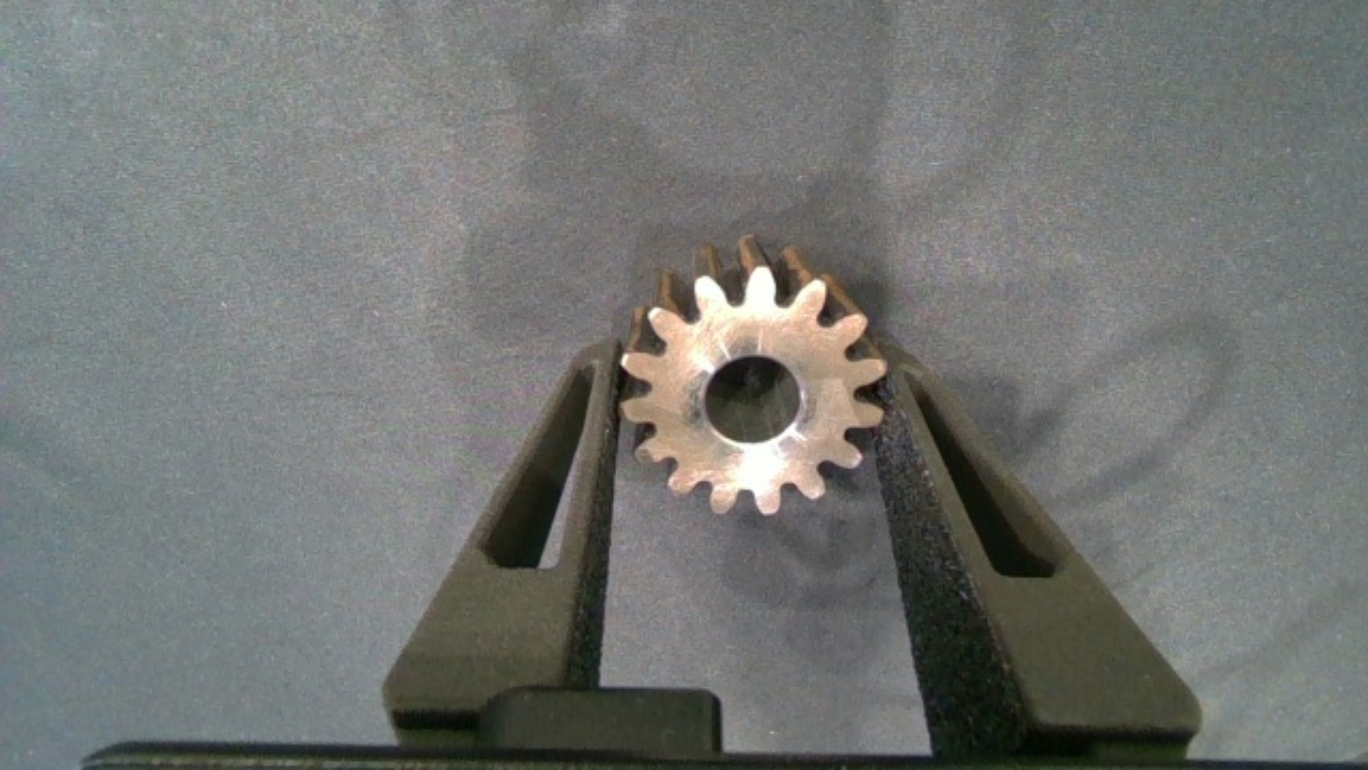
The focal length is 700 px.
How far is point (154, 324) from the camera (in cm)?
13.2
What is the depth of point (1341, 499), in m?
0.151
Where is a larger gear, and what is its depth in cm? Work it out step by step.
Position in the image: (753, 375)
Edge pixels: (671, 459), (839, 291)
Size in the image = √((839 − 671)² + (459 − 291)²) = 238 px
Physical size ≈ 3.8 cm
Depth = focal length × physical size / size in the image = 700 × 3.8 / 238 = 11.2 cm
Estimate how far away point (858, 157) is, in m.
0.122
